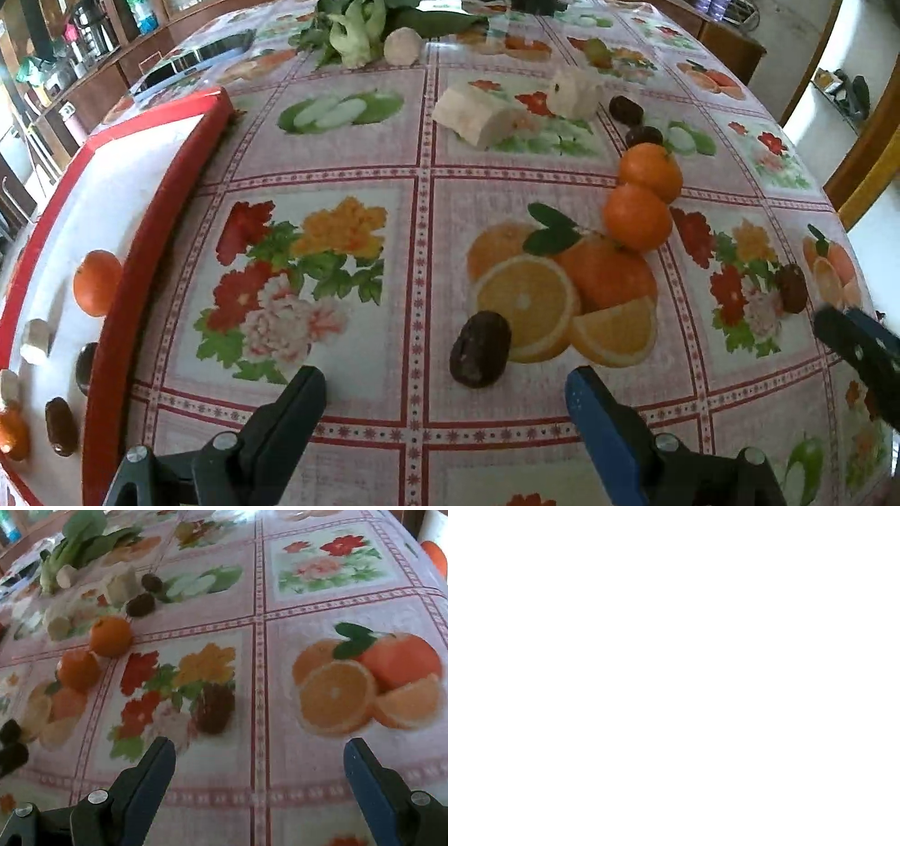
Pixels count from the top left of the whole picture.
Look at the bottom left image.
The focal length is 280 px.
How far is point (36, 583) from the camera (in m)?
0.364
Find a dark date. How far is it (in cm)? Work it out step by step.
Location: (215, 708)
Endpoints: (204, 733), (223, 684)
Size in pixels = √((223 − 204)² + (733 − 684)²) = 53 px
Actual size ≈ 3.2 cm
Distance from the camera = focal length × actual size ÷ size in pixels = 280 × 3.2 ÷ 53 = 16.9 cm
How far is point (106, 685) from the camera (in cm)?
19.2
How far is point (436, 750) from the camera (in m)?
0.112
